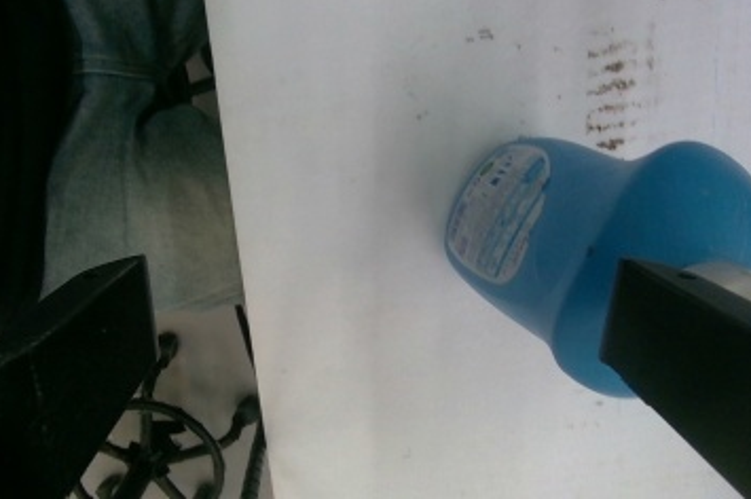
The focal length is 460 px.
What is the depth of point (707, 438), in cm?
7.4
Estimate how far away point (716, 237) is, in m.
0.13
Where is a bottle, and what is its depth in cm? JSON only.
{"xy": [563, 235], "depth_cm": 16.0}
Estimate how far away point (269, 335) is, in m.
0.31
